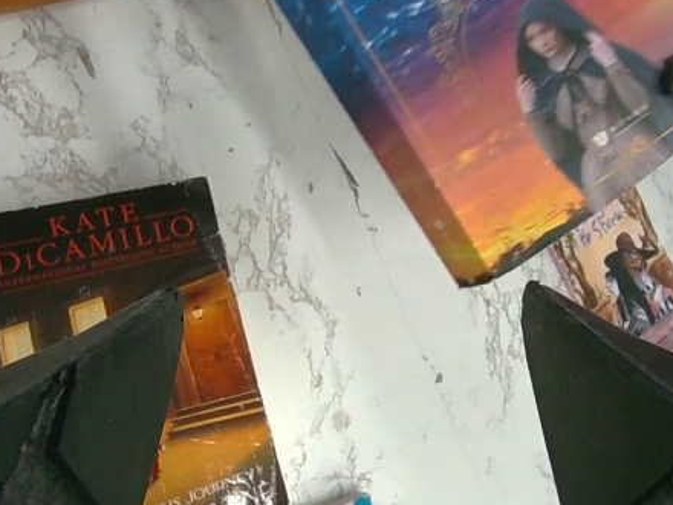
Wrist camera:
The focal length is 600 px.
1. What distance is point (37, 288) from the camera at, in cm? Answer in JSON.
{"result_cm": 30.7}
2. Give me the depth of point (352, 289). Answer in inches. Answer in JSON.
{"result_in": 16.3}
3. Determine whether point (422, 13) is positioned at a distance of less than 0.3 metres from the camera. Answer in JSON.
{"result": true}
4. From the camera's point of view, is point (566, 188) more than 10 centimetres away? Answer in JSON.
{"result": true}
